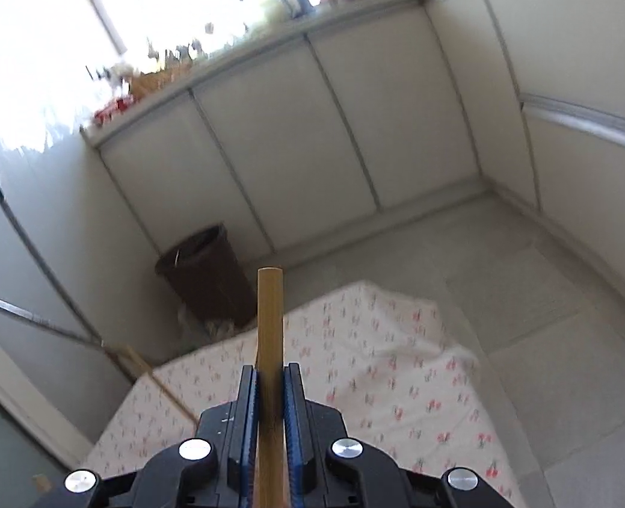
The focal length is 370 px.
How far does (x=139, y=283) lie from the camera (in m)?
1.122

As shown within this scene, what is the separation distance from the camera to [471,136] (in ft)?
3.839

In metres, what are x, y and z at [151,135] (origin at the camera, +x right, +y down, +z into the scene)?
(-0.526, -0.408, 1.119)

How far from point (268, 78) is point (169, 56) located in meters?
0.777

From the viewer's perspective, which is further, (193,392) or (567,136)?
(567,136)

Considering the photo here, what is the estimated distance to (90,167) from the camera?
1065 millimetres

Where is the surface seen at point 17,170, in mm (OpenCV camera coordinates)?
(-759, -243, 729)

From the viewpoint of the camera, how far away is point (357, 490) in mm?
66

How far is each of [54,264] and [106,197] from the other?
39.4cm

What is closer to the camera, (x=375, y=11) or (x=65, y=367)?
(x=65, y=367)

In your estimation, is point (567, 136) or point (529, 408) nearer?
point (529, 408)

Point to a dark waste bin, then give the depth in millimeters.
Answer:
(208, 274), 1051 millimeters

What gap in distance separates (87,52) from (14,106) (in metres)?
0.673

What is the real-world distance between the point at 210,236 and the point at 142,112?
487 mm

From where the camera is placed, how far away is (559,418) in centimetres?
50.2

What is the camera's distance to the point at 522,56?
0.640 meters

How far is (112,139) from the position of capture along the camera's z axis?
111.2 cm

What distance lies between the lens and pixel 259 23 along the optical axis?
135.0 centimetres
